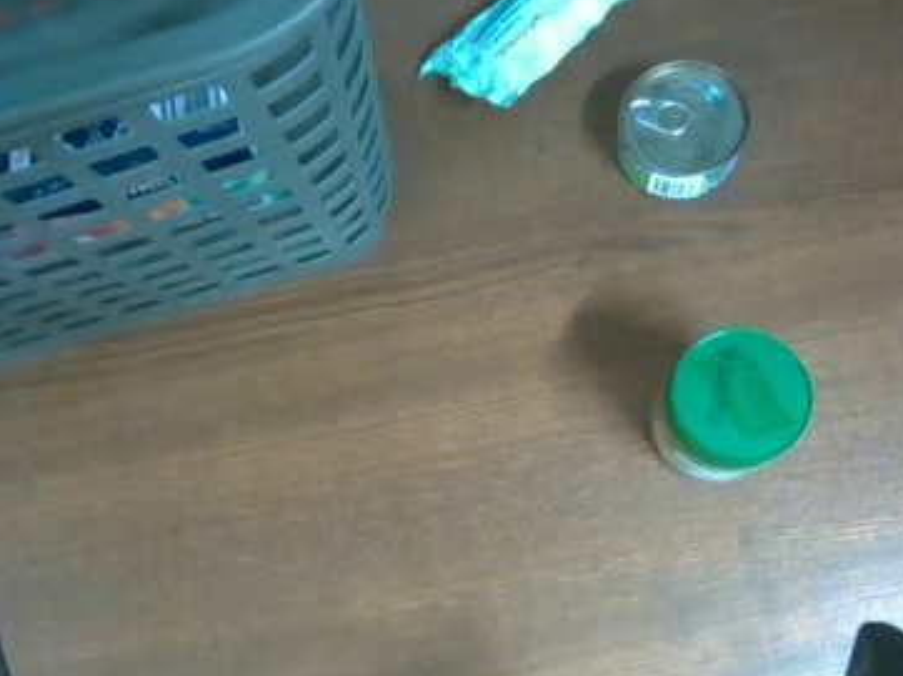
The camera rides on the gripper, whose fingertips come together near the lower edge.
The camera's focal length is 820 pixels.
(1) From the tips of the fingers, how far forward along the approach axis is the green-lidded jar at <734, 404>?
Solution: 27.3 centimeters or so.
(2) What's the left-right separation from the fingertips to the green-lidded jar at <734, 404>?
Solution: Around 14.2 centimeters right.
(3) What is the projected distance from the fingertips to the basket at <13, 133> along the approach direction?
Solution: About 18.0 centimeters along the axis.
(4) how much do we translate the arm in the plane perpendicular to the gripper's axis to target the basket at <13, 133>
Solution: Adjust 12.8 centimeters left and 3.4 centimeters up.
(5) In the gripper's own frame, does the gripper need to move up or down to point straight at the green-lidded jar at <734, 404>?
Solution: It's down in the gripper's frame.
